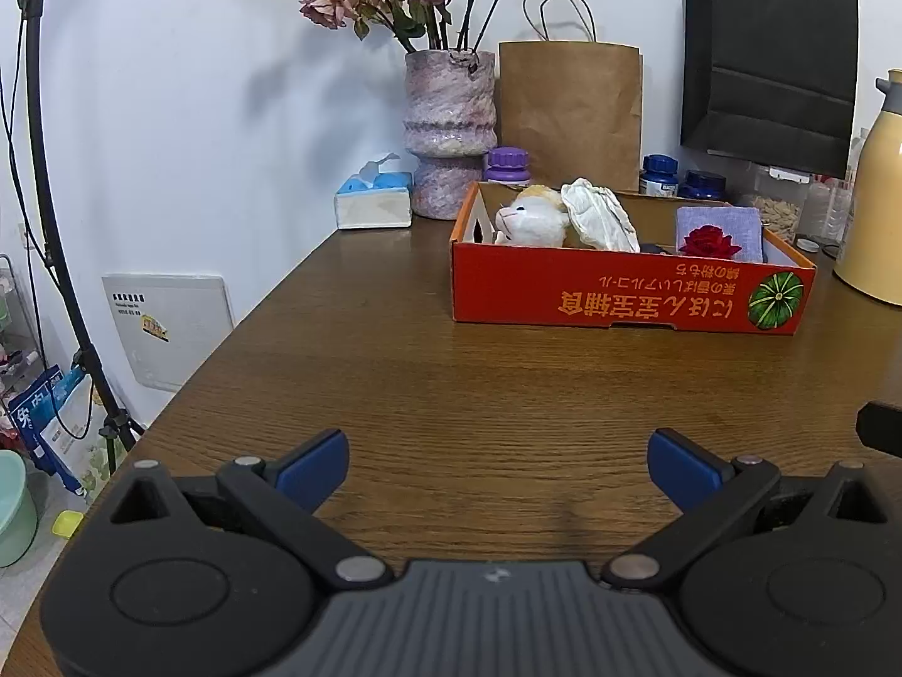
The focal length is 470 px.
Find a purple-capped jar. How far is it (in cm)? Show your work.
Location: (503, 162)
Edge pixels: (485, 163), (527, 166)
Apparent span = sqrt((527 - 485)**2 + (166 - 163)**2) = 42 px
Actual span ~ 5.6 cm
Distance = focal length * actual span / apparent span = 470 * 5.6 / 42 = 62.7 cm
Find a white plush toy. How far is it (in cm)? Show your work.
Location: (535, 219)
Edge pixels: (496, 214), (568, 216)
Apparent span = sqrt((568 - 496)**2 + (216 - 214)**2) = 72 px
Actual span ~ 6.2 cm
Distance = focal length * actual span / apparent span = 470 * 6.2 / 72 = 40.5 cm
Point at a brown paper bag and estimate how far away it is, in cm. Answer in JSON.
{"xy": [570, 100], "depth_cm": 59.5}
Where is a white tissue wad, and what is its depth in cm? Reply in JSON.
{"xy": [597, 216], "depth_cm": 41.2}
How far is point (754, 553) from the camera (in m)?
0.057
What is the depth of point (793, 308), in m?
0.367
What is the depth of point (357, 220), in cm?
59.8
